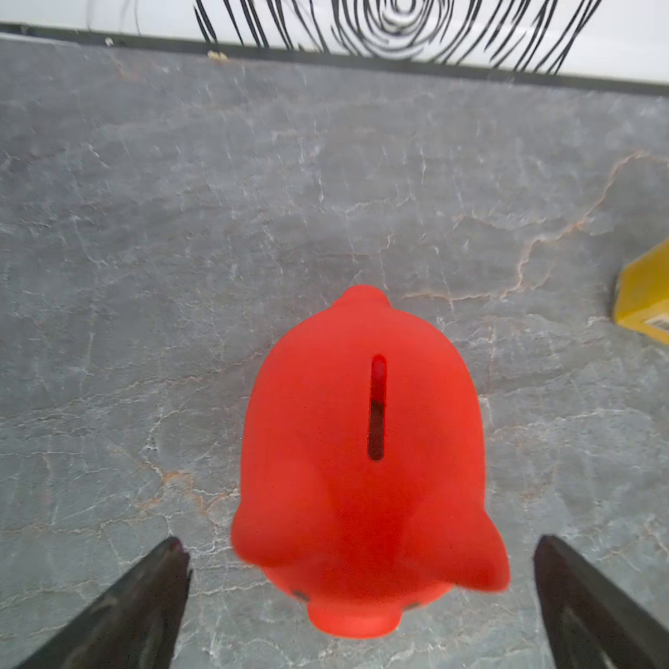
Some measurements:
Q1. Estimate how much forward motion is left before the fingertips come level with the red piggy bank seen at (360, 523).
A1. 1.4 cm.

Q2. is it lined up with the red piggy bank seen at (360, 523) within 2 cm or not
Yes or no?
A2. yes

